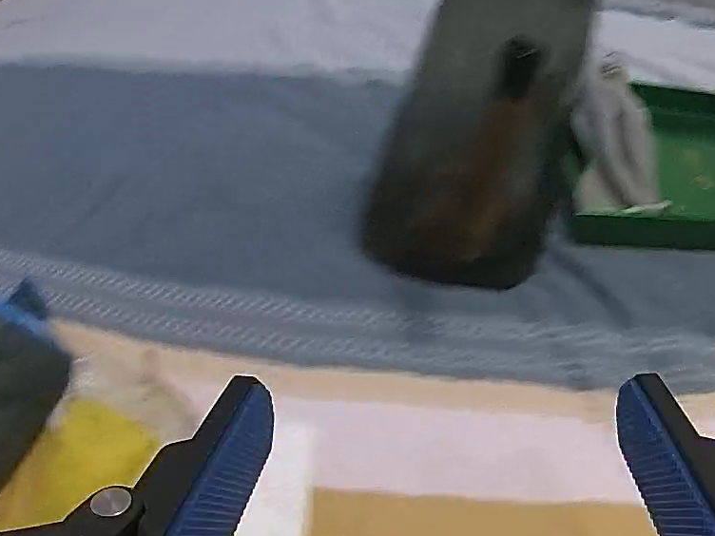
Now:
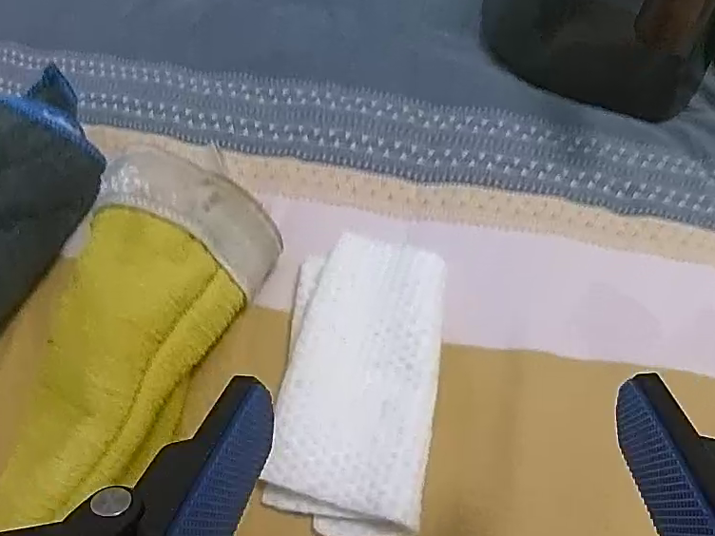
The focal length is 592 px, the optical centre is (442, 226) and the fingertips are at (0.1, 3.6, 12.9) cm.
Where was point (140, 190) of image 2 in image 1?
[99, 380]
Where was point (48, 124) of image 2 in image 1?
[27, 328]
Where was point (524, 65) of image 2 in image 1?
[389, 252]
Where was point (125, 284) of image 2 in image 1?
[92, 452]
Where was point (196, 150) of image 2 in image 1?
[135, 349]
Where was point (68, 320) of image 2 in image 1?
[55, 476]
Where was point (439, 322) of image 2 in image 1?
[311, 473]
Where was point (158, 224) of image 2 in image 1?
[111, 412]
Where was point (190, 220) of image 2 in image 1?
[133, 408]
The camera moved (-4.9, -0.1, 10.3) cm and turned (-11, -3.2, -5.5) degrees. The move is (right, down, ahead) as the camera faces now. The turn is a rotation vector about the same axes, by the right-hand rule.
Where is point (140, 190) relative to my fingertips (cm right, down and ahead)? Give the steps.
Same point in image 1: (99, 380)
Lens distortion: too large to triangulate
Estimated depth: about 23.2 cm
Right of the camera: about -13.1 cm
Down from the camera: about -1.6 cm
Offset = (right, down, depth) - fingertips = (-13.1, -1.6, 23.2) - (0.1, 3.6, 12.9) = (-13.2, -5.2, 10.3) cm
Would closing now pinch that exact spot? no
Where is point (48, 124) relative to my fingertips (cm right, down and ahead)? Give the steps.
Same point in image 1: (27, 328)
Lens distortion: too large to triangulate
Estimated depth: about 23.9 cm
Right of the camera: about -19.3 cm
Down from the camera: about -5.0 cm
Offset = (right, down, depth) - fingertips = (-19.3, -5.0, 23.9) - (0.1, 3.6, 12.9) = (-19.4, -8.6, 11.0) cm
Would closing now pinch that exact spot? no
